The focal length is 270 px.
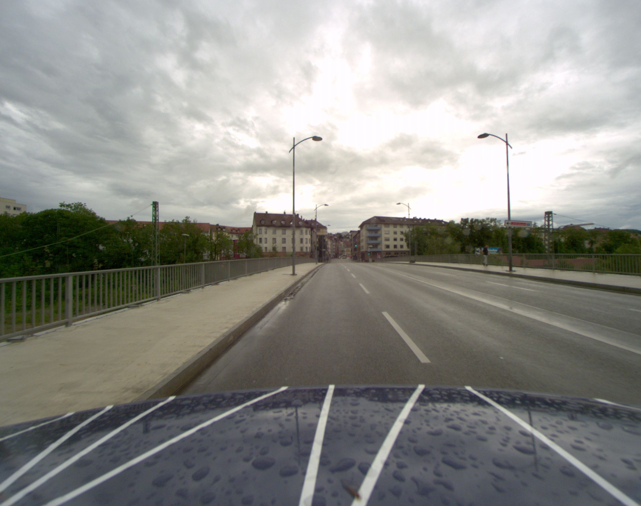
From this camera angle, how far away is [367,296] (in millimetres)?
9465

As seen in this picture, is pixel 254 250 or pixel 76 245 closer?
pixel 76 245

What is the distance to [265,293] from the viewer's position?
998 cm

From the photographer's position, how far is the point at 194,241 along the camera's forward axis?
2602 inches

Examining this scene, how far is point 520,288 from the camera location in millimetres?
10355

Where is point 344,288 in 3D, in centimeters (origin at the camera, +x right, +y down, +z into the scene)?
(107, 157, 1162)

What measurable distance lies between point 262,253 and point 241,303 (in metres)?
73.6

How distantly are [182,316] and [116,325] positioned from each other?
3.99 ft

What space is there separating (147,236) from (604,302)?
8479 cm

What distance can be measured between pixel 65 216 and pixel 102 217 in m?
5.92

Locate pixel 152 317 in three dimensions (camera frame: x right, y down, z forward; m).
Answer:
(-3.91, 1.52, 6.42)

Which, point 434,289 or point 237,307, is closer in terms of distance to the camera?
point 237,307

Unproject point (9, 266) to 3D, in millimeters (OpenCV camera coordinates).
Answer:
(-56121, 2456, 50849)

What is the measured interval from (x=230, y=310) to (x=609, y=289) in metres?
13.2

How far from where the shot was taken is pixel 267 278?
1544 cm

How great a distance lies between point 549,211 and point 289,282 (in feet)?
85.9

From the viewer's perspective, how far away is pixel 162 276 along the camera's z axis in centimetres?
779

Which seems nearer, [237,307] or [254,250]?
[237,307]

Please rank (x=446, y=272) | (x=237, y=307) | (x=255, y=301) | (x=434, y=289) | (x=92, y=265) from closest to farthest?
(x=237, y=307)
(x=255, y=301)
(x=434, y=289)
(x=446, y=272)
(x=92, y=265)

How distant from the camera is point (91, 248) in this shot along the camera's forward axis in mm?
58430

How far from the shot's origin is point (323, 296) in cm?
999

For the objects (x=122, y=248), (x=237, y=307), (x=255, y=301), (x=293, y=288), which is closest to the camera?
(x=237, y=307)

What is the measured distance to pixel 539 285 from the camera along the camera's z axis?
37.5ft
